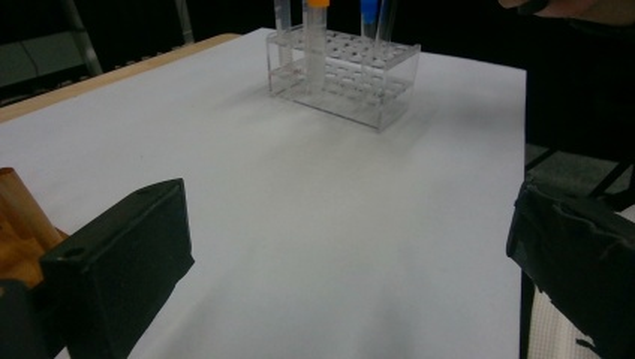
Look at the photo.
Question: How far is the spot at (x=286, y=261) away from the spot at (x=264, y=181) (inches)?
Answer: 3.4in

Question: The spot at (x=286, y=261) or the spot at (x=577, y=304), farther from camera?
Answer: the spot at (x=286, y=261)

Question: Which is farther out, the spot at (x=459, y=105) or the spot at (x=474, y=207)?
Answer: the spot at (x=459, y=105)

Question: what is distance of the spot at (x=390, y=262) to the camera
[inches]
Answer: 8.3in

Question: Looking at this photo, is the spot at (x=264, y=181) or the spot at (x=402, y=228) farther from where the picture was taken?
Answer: the spot at (x=264, y=181)

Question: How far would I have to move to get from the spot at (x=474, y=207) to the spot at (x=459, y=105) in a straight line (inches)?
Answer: 7.6in

